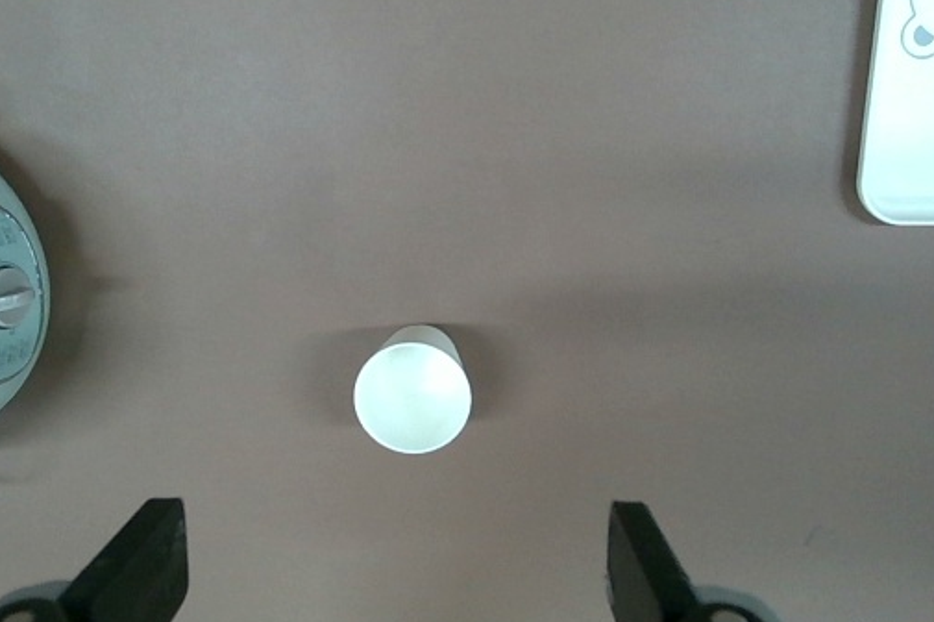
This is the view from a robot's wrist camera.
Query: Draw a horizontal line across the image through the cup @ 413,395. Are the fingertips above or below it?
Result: In the image, the fingertips are below the cup @ 413,395.
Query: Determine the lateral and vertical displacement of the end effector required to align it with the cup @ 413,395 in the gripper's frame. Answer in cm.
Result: In the tool frame, pointing the fingers straight at the cup @ 413,395 calls for a shift of 0.9 centimeters to the left and 4.6 centimeters down.
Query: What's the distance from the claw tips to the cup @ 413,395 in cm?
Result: The gap from the gripper tips to the cup @ 413,395 is around 30.5 centimeters.
